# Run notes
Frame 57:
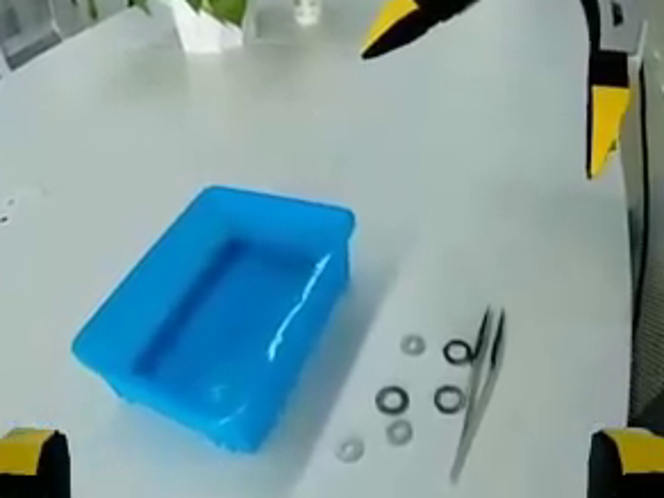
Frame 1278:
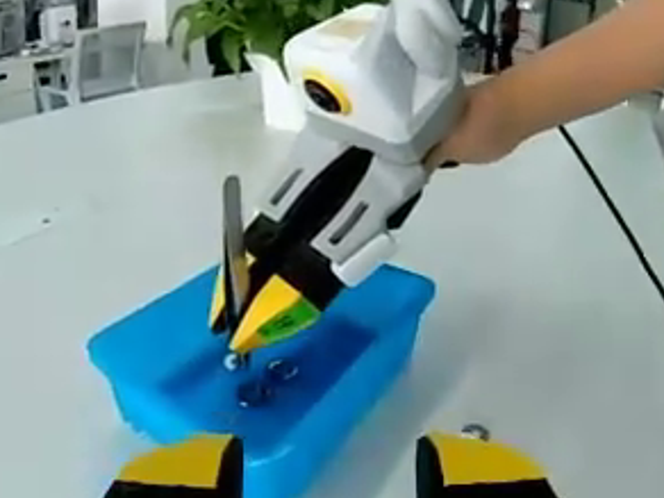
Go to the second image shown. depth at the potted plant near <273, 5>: 64 cm
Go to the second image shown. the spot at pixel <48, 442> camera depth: 21 cm
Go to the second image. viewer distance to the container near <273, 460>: 17 cm
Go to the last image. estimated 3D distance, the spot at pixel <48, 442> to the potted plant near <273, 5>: 64 cm
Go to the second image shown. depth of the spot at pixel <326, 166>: 26 cm
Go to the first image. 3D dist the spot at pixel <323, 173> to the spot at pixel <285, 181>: 4 cm
